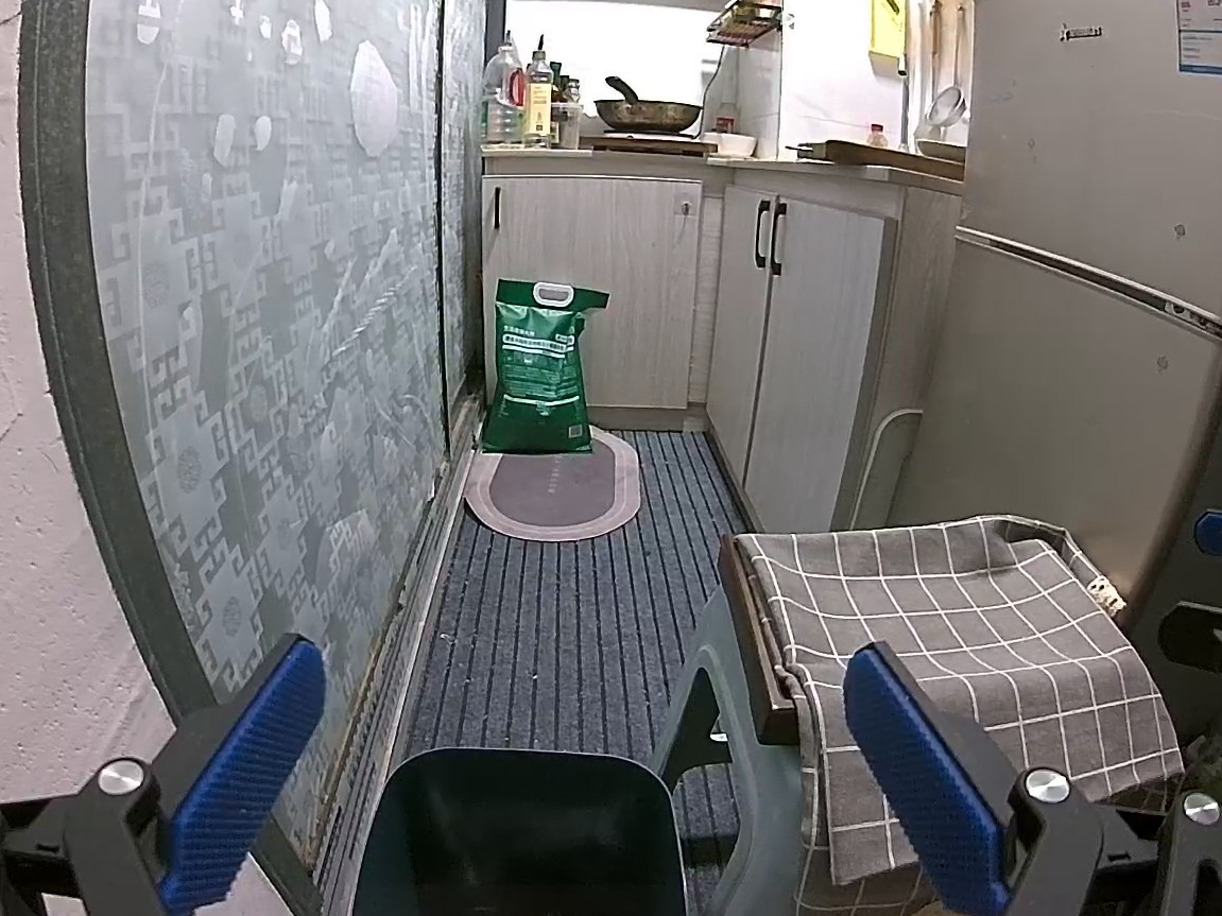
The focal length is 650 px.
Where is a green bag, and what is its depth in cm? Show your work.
Position in the image: (540, 318)
Edges: (535, 453), (553, 283)
Span in pixels = sqrt((553 - 535)^2 + (453 - 283)^2) = 171 px
Actual span ≈ 42.5 cm
Depth = focal length * actual span / span in pixels = 650 * 42.5 / 171 = 161.5 cm
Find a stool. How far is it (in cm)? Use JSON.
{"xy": [758, 749], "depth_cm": 34.0}
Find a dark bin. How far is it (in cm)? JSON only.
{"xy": [476, 831], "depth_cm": 51.3}
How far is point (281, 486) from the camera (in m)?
0.505
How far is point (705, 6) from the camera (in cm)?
166.8
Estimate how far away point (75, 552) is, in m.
0.200
